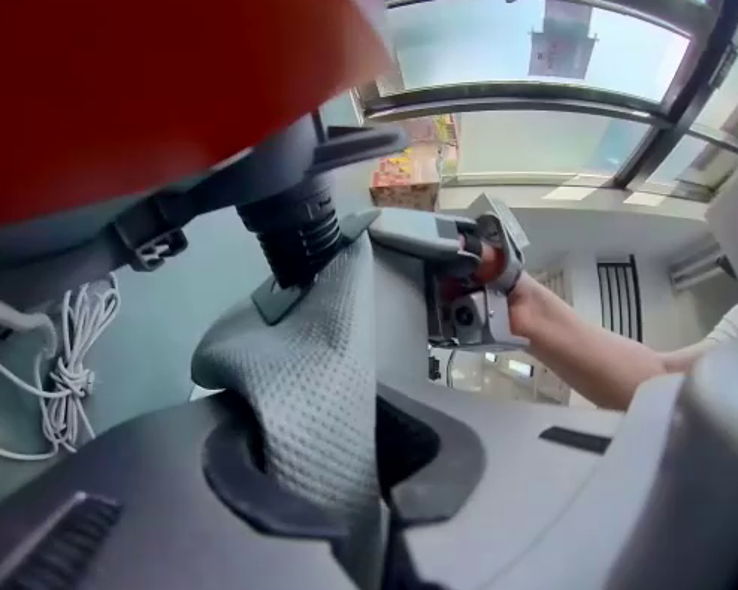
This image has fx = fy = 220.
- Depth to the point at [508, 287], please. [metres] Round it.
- 0.19 metres
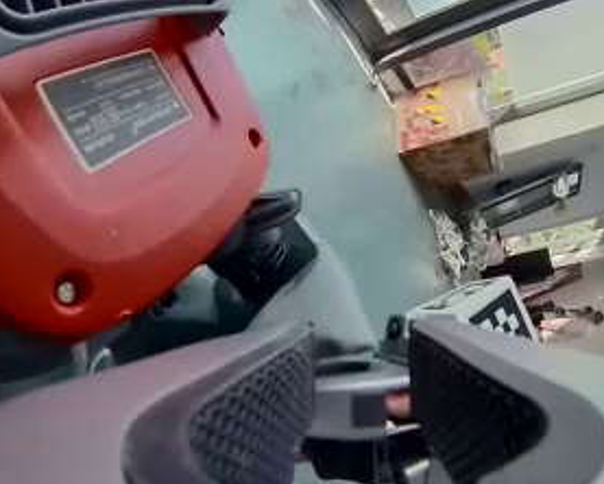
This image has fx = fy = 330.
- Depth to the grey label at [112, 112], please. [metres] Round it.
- 0.11 metres
